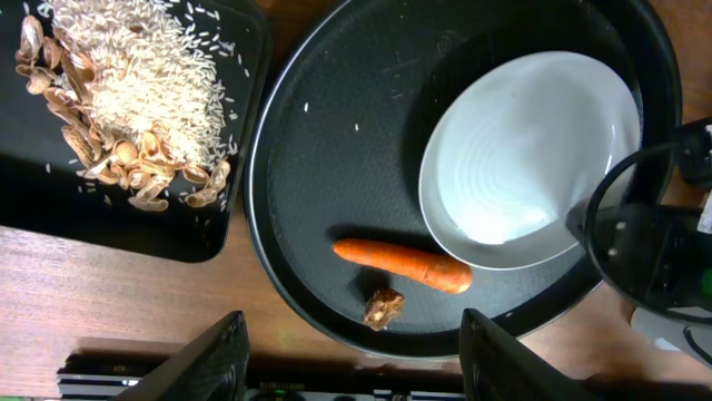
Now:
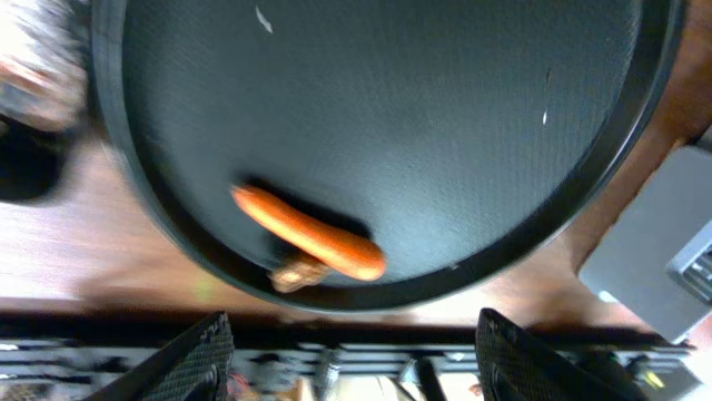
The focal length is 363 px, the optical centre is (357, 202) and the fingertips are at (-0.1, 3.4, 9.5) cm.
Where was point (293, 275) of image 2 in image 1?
[377, 314]
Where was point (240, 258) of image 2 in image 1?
[326, 308]
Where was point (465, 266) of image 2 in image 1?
[518, 313]
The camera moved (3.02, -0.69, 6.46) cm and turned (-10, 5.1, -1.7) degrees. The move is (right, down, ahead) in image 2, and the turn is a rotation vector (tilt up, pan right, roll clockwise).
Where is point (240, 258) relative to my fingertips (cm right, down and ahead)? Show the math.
Match in image 1: (326, 308)
Lens distortion: small
Without the rotation = (326, 308) rotated by (10, -5.1, 1.7) degrees = (293, 241)
Shift in x = 293 - 240 = 53 px
Pixels from centre = 293 - 357 = -64 px
Depth = (focal length · move right - pixels from centre · move ahead) / shift = (363 · 3.02 - (-64) · 6.46) / 53 = (1096.26 - (-413.44)) / 53 = 1509.7 / 53 = 28.5 cm
Right of the camera = (x - centre x) · depth / focal length = (240 - 357) · 28.5 / 363 = -9.2 cm
Down from the camera = (y - centre y) · depth / focal length = (258 - 202) · 28.5 / 363 = 4.4 cm
Offset = (right, down, depth) - fingertips = (-9.2, 4.4, 28.5) - (-0.1, 3.4, 9.5) = (-9.1, 1.0, 19.0) cm
Would the fingertips close on that exact spot? no
